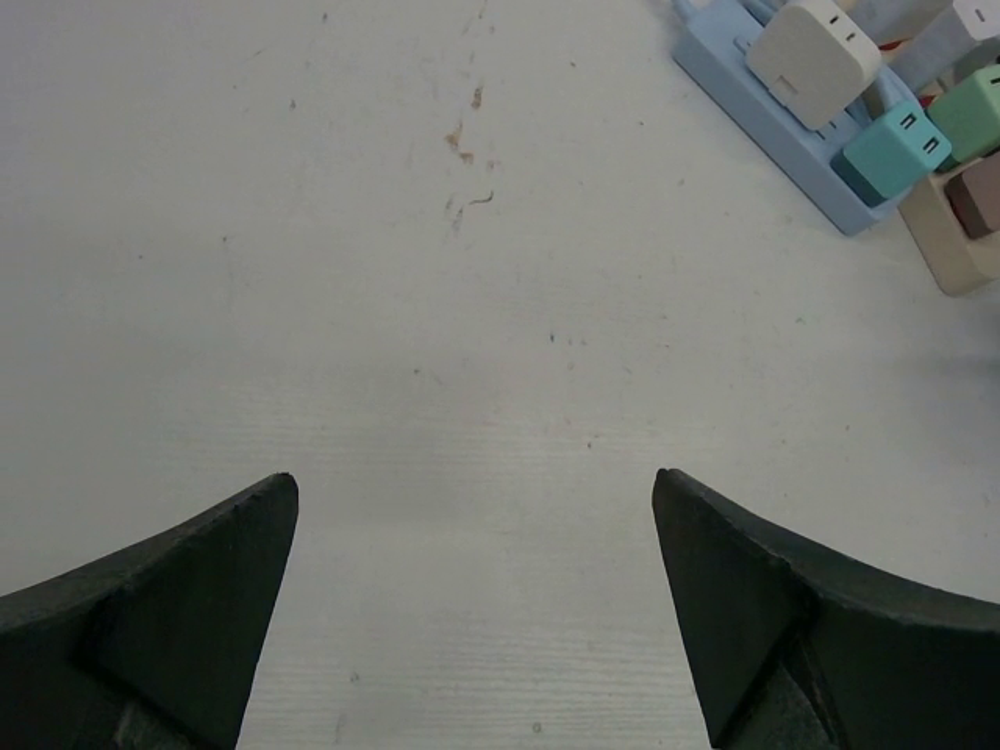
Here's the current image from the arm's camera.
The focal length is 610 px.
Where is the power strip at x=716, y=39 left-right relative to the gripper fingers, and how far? right: 138 millimeters
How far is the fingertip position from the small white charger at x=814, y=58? around 324 millimeters
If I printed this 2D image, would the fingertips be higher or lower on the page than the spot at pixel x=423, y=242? lower
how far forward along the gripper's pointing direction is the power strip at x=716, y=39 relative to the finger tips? around 323 millimeters
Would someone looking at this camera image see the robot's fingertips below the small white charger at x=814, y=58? yes
